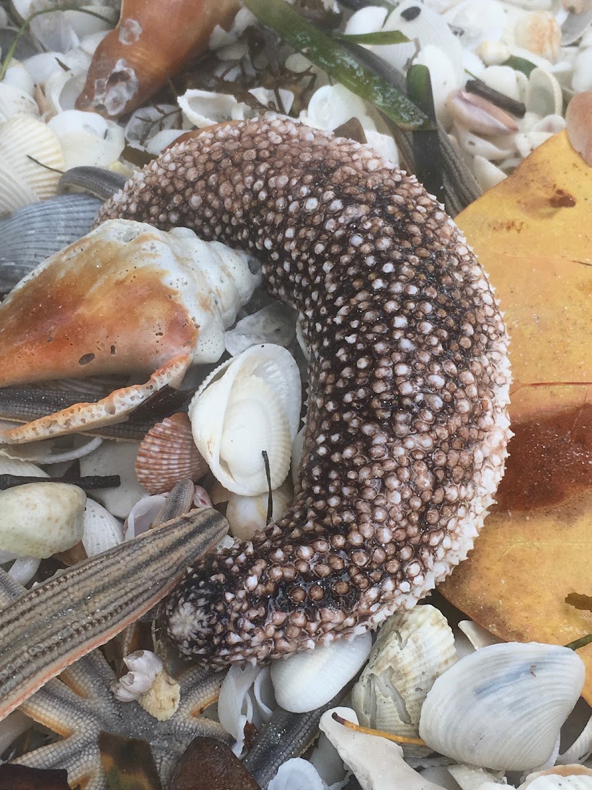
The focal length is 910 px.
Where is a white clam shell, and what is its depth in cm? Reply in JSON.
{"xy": [502, 706], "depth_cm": 21.4}
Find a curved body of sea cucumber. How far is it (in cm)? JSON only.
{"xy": [360, 386], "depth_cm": 22.2}
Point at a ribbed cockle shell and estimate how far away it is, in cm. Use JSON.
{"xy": [248, 419], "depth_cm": 24.4}
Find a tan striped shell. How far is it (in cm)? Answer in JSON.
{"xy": [168, 455], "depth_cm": 24.2}
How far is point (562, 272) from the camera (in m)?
0.261
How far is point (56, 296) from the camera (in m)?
0.237
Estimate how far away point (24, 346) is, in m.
0.236
